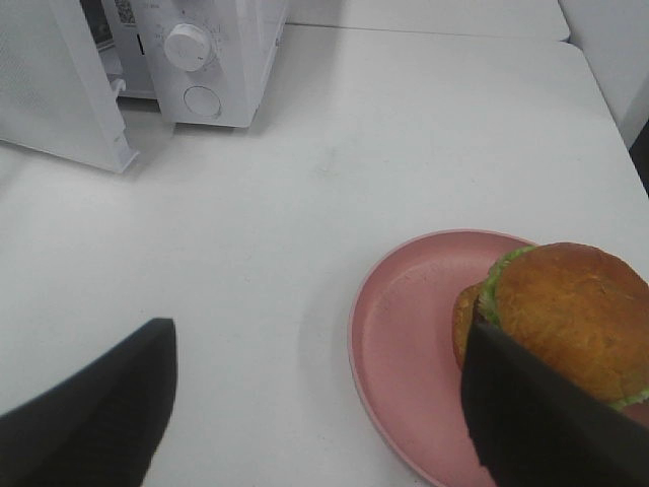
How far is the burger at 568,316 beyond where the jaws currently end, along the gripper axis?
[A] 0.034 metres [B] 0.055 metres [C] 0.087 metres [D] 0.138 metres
[D]
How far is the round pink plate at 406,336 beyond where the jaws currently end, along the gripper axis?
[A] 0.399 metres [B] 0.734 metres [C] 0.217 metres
[C]
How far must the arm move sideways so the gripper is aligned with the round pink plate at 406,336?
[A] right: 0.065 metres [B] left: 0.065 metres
[A]
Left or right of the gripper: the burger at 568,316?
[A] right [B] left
[A]
